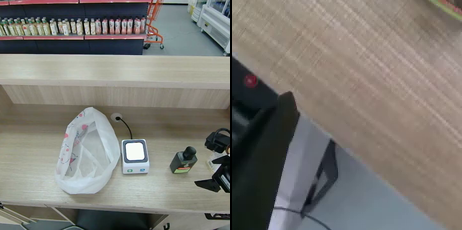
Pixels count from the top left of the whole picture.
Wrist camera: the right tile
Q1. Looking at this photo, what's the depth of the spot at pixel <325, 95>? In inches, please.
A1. approx. 9.3 inches

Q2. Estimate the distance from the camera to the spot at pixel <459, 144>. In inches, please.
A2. approx. 9.1 inches

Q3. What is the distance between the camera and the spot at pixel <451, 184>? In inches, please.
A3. approx. 9.5 inches

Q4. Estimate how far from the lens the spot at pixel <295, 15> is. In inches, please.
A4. approx. 8.9 inches

